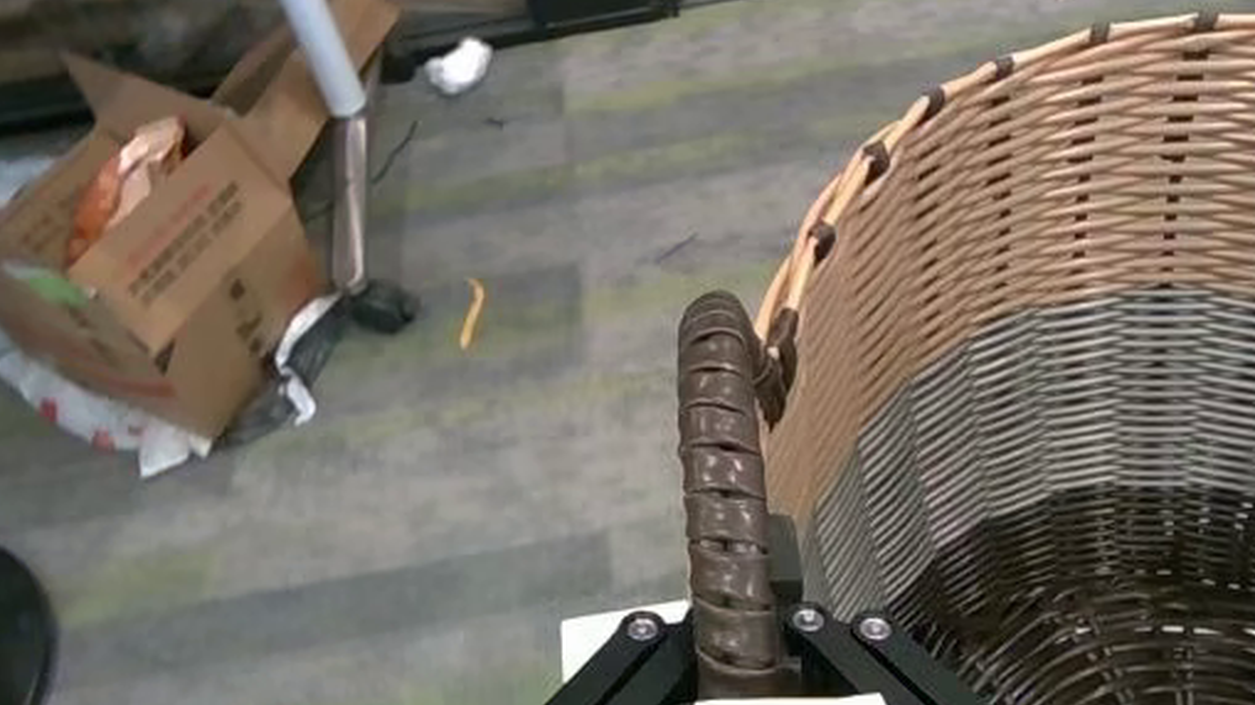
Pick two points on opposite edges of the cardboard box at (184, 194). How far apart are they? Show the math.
Physical size ~ 55.1 cm
Edges: (39, 358), (304, 59)
Size in the image = sqrt((304 - 39)**2 + (358 - 59)**2) = 400 px
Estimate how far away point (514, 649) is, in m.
1.088
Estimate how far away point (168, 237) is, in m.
1.154
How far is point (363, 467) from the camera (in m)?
1.267
